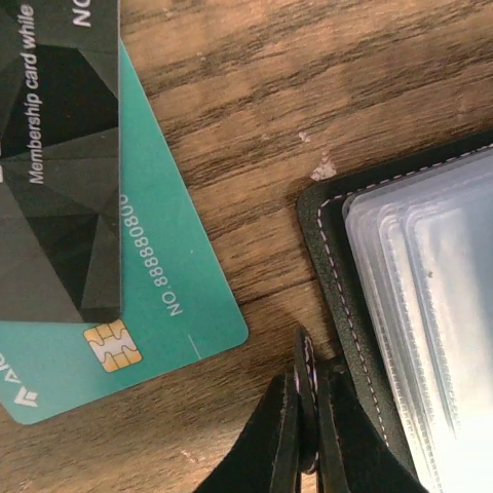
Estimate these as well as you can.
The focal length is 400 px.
Which way, and how far, should the hand shift sideways to be centered on the black card at (x=45, y=53)? Left 45 millimeters
Which way should I jog the tool to line it up with the teal card at (x=45, y=370), left or right? Left
Does the extended centerline of the gripper come within 20 millimeters of the card holder at (x=320, y=202)? No
how far ahead along the gripper direction is the card holder at (x=320, y=202) Around 8 millimeters
